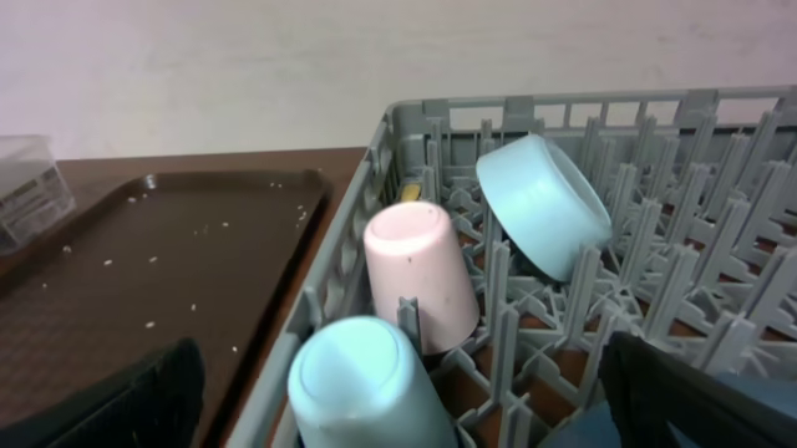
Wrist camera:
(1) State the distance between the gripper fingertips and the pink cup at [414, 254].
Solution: Approx. 14.5cm.
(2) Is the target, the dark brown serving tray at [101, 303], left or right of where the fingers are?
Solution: Left.
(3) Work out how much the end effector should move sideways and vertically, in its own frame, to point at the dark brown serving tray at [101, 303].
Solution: Left 27.4cm and down 15.2cm.
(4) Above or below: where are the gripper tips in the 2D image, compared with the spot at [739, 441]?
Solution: Above.
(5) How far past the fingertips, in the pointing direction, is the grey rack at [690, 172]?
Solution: Approx. 23.5cm.
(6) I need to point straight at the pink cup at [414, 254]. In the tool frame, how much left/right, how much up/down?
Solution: Right 1.1cm and down 4.5cm.
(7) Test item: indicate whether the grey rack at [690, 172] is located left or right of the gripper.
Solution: Right.
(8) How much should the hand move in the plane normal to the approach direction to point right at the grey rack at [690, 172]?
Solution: Right 23.3cm and down 2.5cm.
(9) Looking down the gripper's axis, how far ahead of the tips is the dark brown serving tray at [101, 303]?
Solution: Approx. 23.3cm.
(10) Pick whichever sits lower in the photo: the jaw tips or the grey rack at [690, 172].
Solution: The jaw tips.
